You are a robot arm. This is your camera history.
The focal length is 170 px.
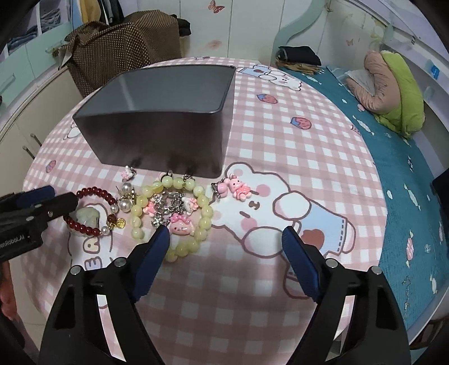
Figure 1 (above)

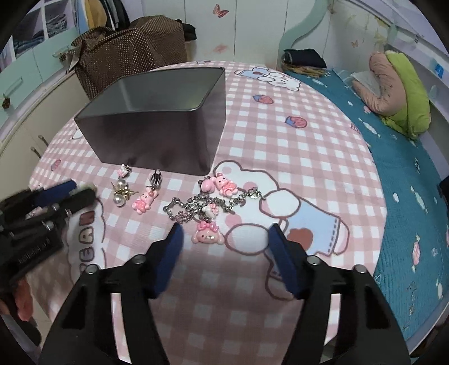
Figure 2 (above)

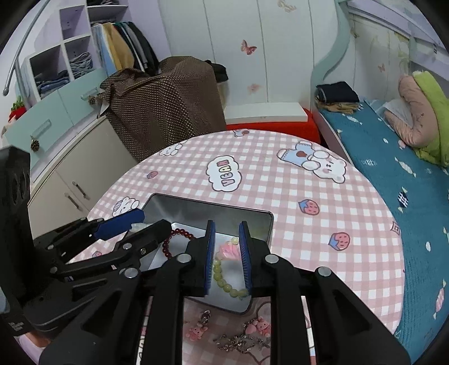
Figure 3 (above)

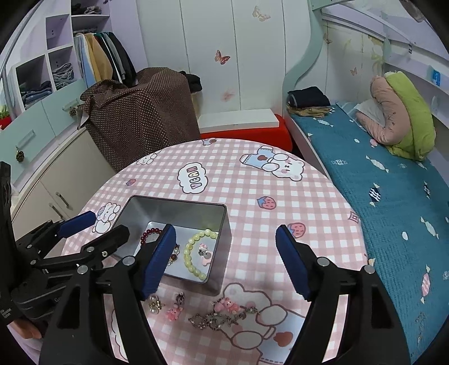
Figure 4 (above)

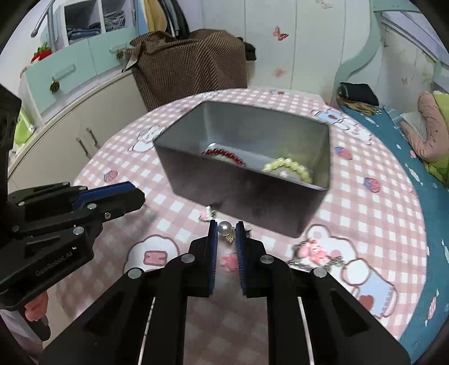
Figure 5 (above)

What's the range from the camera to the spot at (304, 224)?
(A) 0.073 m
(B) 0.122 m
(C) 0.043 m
(B) 0.122 m
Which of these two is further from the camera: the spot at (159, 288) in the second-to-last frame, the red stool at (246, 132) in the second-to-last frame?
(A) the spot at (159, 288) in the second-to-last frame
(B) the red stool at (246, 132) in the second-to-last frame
(B) the red stool at (246, 132) in the second-to-last frame
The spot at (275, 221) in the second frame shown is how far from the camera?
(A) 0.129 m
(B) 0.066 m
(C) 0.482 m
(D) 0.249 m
(A) 0.129 m
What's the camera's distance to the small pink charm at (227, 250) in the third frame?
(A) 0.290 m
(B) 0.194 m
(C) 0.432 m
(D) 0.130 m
(B) 0.194 m
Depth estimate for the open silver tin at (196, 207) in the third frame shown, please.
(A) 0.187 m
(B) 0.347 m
(A) 0.187 m
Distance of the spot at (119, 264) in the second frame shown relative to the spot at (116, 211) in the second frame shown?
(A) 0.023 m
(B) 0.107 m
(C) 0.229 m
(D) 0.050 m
(D) 0.050 m
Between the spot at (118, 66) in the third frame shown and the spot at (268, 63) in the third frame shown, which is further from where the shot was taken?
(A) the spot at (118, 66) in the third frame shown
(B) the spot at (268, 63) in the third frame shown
(B) the spot at (268, 63) in the third frame shown
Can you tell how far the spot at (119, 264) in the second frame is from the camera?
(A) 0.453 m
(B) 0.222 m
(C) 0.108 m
(C) 0.108 m
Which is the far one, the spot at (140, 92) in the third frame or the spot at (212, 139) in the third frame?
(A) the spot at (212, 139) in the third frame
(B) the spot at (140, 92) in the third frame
(B) the spot at (140, 92) in the third frame
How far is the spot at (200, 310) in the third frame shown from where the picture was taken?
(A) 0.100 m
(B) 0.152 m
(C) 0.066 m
(B) 0.152 m
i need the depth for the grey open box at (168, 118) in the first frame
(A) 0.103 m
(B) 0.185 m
(A) 0.103 m
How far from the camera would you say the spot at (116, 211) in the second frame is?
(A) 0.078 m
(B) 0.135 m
(B) 0.135 m
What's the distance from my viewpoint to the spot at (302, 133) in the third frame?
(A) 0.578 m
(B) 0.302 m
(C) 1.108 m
(C) 1.108 m
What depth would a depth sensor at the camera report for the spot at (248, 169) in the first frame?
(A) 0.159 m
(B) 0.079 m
(A) 0.159 m
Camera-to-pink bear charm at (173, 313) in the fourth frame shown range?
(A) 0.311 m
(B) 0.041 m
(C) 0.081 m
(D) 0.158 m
(D) 0.158 m
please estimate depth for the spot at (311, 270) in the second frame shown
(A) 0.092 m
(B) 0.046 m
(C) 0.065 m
(C) 0.065 m
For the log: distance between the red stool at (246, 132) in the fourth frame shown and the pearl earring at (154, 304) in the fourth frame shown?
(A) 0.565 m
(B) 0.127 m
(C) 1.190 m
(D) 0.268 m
(C) 1.190 m
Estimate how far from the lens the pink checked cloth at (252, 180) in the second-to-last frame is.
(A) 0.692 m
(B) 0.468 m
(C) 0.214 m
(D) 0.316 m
(D) 0.316 m
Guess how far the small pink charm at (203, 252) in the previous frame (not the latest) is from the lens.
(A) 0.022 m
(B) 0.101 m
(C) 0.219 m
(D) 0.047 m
(C) 0.219 m
